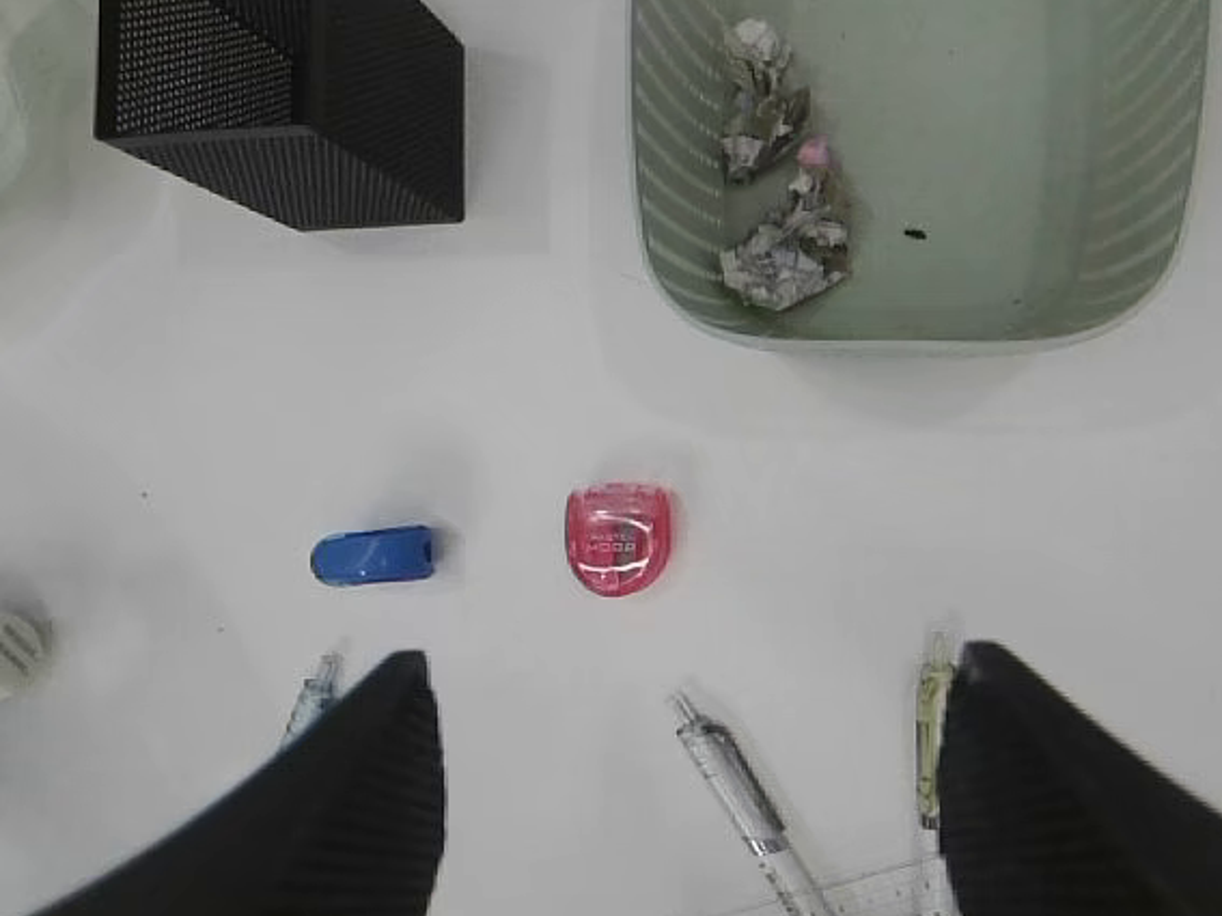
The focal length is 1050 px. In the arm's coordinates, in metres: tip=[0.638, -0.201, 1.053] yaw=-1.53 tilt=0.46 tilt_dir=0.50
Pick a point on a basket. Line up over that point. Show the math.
Basket: pixel (1136, 195)
Spot straight below the gripper: (828, 512)
Offset right in the picture ≈ 0.095 m
Offset up in the picture ≈ 0.100 m
Picture right, in the arm's axes = (cos(yaw), sin(yaw)) = (cos(-1.53), sin(-1.53)) = (0.041, -0.999)
Picture up, in the arm's axes = (-sin(yaw), cos(yaw)) = (0.999, 0.041)
Move = offset right × picture right + offset up × picture up = 0.095 × (0.041, -0.999) + 0.100 × (0.999, 0.041) = (0.104, -0.091) m
Target = tip + move = (0.638, -0.201) + (0.104, -0.091) = (0.742, -0.292) m
Distance to move = √(0.104² + (-0.091)²) = 0.138 m
Lined up already (within 0.02 m)? 0.138 ≥ 0.02, so no
